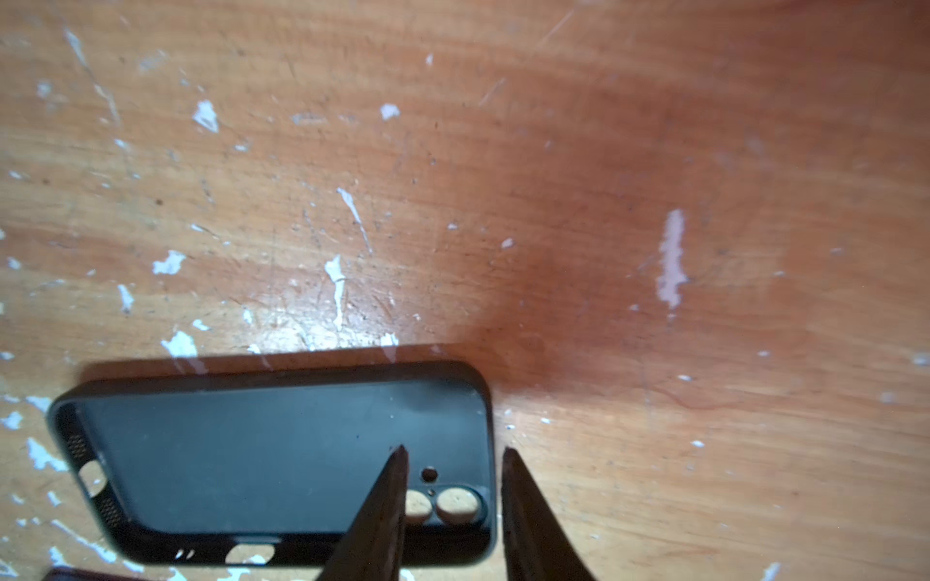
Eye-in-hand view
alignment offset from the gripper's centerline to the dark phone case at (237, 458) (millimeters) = left: 79; down: 21
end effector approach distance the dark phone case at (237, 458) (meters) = 0.019
